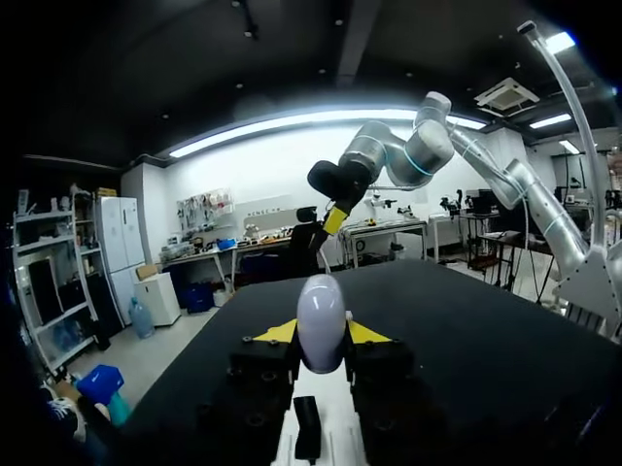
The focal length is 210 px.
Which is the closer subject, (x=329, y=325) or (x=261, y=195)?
(x=329, y=325)

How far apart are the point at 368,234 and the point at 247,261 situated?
5.101 feet

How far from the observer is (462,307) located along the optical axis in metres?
0.329

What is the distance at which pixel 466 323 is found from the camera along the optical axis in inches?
10.72

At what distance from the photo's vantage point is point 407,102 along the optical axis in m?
2.700

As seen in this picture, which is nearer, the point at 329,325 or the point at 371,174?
the point at 329,325

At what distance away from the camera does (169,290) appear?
2019 millimetres

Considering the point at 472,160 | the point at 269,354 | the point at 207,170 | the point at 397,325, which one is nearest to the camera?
the point at 269,354

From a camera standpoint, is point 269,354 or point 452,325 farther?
point 452,325

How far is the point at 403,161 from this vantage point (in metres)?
0.413

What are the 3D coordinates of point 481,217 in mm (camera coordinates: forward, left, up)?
(1974, -1919, 325)

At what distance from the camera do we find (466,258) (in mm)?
2863

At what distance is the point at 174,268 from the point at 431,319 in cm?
338.5

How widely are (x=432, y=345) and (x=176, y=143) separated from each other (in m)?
4.069

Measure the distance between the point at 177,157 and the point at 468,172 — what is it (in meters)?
5.603

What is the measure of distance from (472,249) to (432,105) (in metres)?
3.036

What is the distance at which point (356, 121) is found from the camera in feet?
10.001

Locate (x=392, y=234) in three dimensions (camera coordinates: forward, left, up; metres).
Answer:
(3.177, -1.070, 0.159)

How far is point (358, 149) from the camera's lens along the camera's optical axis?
0.405 metres

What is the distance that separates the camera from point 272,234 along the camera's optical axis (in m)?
2.993

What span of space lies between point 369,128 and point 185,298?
2.918 meters

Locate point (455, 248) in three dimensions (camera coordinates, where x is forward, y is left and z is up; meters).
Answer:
(3.269, -2.413, -0.070)

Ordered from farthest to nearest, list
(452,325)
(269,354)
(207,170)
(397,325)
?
(207,170) > (397,325) > (452,325) > (269,354)
